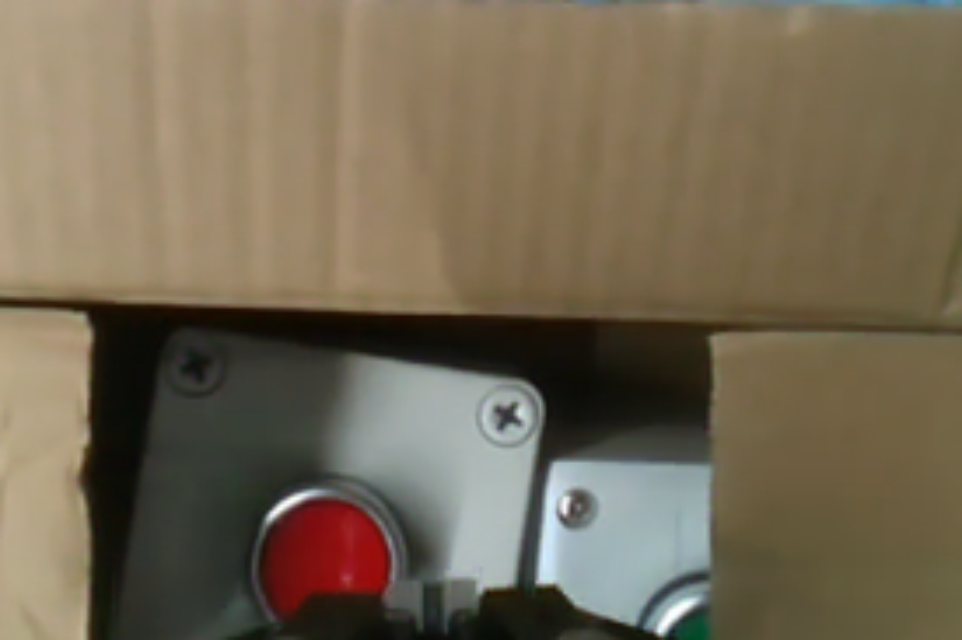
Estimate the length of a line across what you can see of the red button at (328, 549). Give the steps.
Real span ≈ 2.4 cm
Endpoints: (258, 567), (387, 534)
Span in pixels = sqrt((387 - 258)^2 + (567 - 534)^2) = 133 px
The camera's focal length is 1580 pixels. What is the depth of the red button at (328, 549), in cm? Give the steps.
Depth = focal length * real span / span in pixels = 1580 * 2.4 / 133 = 28.5 cm
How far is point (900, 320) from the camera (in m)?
0.248
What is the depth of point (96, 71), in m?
0.220
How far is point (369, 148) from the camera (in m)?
0.228
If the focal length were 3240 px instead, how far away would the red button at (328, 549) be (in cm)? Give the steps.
Depth = focal length * real span / span in pixels = 3240 * 2.4 / 133 = 58.5 cm
